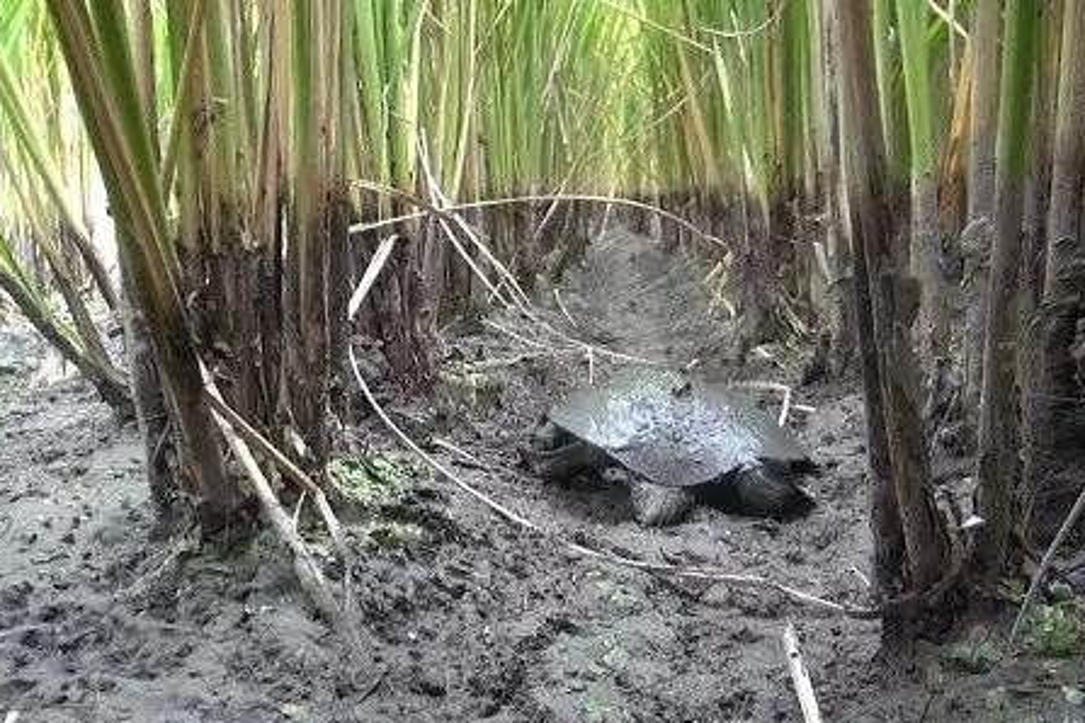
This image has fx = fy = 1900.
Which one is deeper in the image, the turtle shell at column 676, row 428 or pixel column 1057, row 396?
Farther: the turtle shell at column 676, row 428
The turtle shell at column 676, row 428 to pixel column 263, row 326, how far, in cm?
Just about 37 centimeters.
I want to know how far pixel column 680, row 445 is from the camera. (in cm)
It's 110 centimeters away.
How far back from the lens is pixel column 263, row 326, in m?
It's roughly 0.83 meters from the lens.
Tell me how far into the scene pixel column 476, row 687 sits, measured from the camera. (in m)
Around 0.79 meters.
